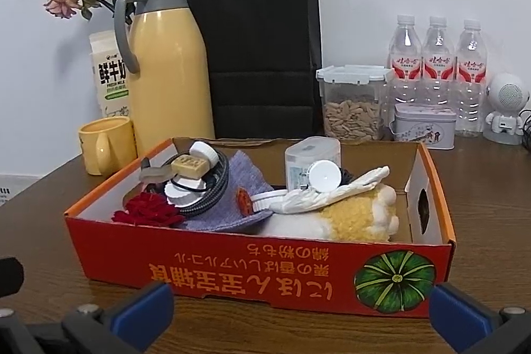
Comparing the white bottle @ (406, 53) with the orange cardboard box, the nearer to the camera is the orange cardboard box.
The real-world width of the small white lid @ (323, 174) is close to 28 millimetres.
The white bottle @ (406, 53) and the orange cardboard box @ (385, 279) are 521 millimetres apart.
